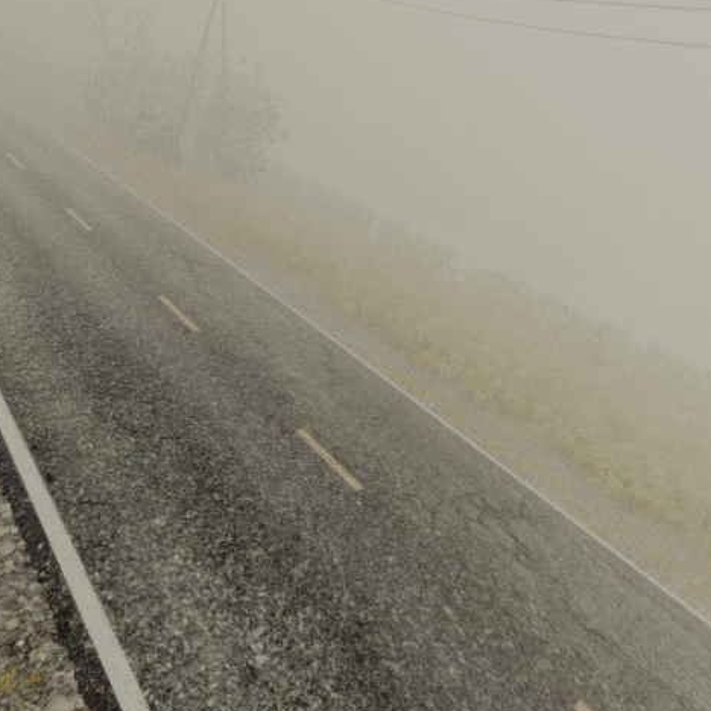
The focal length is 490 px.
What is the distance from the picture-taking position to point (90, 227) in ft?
43.8

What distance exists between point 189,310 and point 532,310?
16275 mm

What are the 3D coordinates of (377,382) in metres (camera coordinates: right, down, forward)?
(0.51, 0.58, 11.00)

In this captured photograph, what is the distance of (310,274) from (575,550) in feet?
39.7

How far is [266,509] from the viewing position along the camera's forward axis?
6252mm

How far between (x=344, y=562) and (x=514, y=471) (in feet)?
16.8

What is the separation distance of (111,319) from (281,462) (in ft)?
15.2

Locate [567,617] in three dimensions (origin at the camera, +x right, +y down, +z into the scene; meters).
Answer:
(2.75, 3.38, 6.33)

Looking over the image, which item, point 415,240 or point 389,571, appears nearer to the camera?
point 389,571

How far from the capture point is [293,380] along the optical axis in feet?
31.2

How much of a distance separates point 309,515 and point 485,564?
2.52 m

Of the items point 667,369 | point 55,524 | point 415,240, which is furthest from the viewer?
point 415,240

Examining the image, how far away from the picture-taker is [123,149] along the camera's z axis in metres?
26.9

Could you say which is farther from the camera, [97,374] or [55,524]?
[97,374]

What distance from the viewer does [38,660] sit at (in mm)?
4202

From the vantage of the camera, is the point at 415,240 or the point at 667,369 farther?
the point at 415,240

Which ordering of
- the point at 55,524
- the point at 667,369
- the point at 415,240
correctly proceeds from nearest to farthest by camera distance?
1. the point at 55,524
2. the point at 667,369
3. the point at 415,240

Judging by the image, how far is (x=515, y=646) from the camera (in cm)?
563

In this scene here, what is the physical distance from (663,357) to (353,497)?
19.1m

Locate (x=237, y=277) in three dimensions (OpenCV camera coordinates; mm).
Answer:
(-3402, -2294, 14141)

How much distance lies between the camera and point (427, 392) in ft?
37.9
